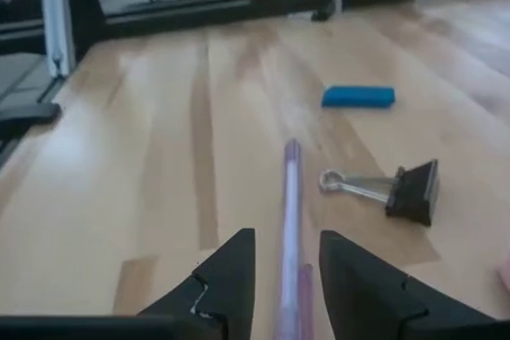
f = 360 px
<question>Relative to the gripper, how far over to the left or right is the purple pen at (291, 256)?</question>
<answer>5 mm right.</answer>
<question>Relative to the gripper, how far over to the left or right is the black clip at (395, 190)?</question>
<answer>58 mm right.</answer>
<question>The purple pen at (291, 256) — how far ahead of the fingertips along the approach axis?</question>
<answer>35 mm.</answer>
<question>Along the approach direction, how far must the gripper still advance to reach the black clip at (395, 190)?</question>
<answer>66 mm.</answer>
